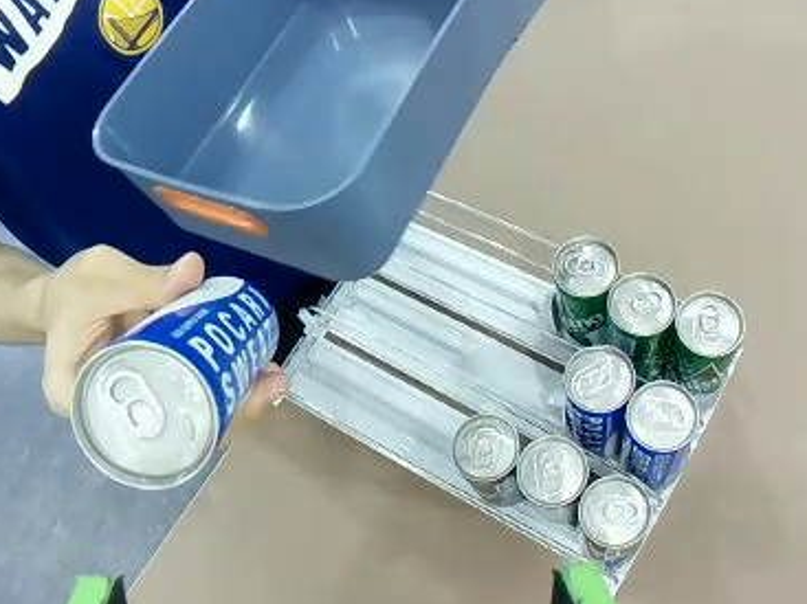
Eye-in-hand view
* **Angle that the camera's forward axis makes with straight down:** 29 deg
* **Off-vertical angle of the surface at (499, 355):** 89 deg
